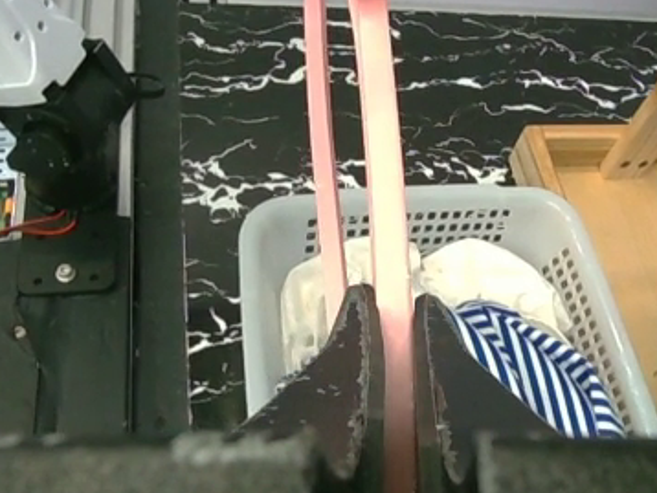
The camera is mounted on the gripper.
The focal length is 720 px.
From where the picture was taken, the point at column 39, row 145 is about 51.8cm away.
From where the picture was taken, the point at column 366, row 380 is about 9.7cm away.
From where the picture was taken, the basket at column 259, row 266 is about 50.0cm away.
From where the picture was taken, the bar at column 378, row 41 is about 14.5cm away.
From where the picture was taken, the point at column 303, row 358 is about 54.3cm away.
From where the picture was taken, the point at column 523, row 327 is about 48.1cm away.
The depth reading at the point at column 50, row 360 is 55.1cm.
